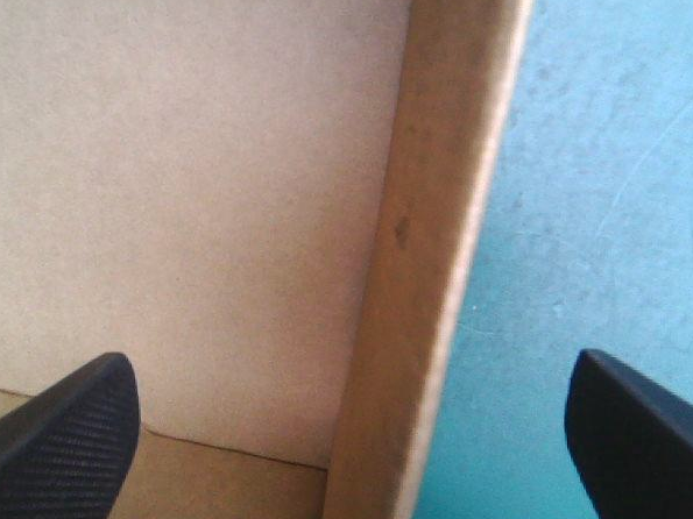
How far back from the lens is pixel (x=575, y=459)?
4.7 inches
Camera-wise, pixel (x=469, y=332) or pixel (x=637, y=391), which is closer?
pixel (x=637, y=391)
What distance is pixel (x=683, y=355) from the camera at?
7.6 inches
